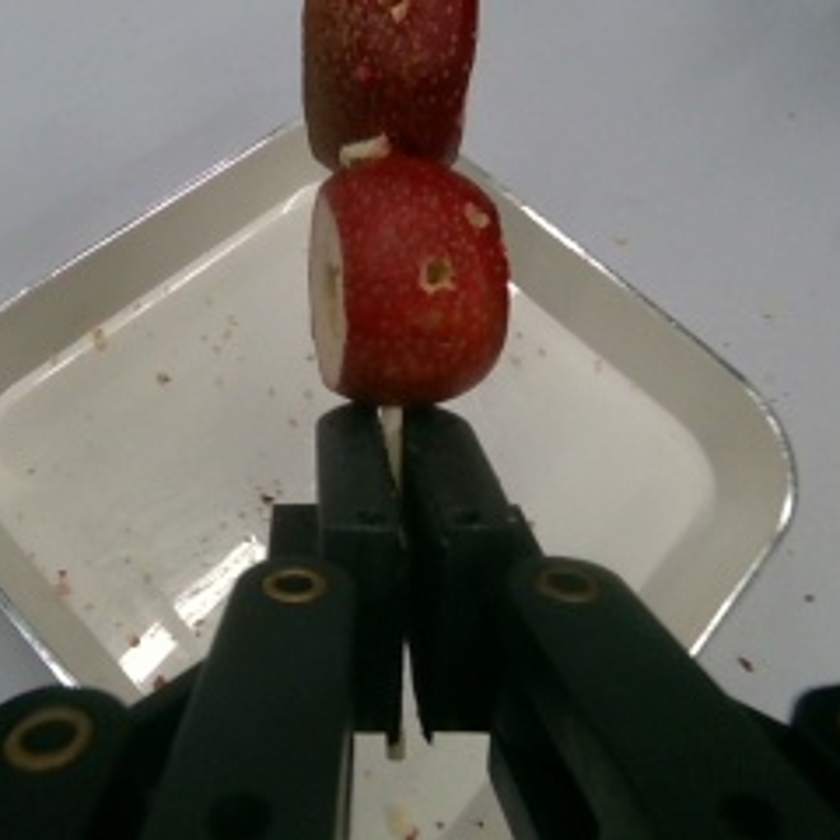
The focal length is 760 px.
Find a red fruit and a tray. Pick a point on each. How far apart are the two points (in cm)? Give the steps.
Red fruit: pixel (407, 264), depth ≈ 8.6 cm
Tray: pixel (113, 407), depth ≈ 17.2 cm
Offset in the image plane ≈ 5.7 cm
Depth offset = 17.2 − 8.6 = 8.6 cm
Total distance = √(offset in the image plane² + depth offset²) = √(5.7² + 8.6²) = 10.3 cm
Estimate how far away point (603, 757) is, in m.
0.05
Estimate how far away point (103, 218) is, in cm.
19.9
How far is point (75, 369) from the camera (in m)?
0.17
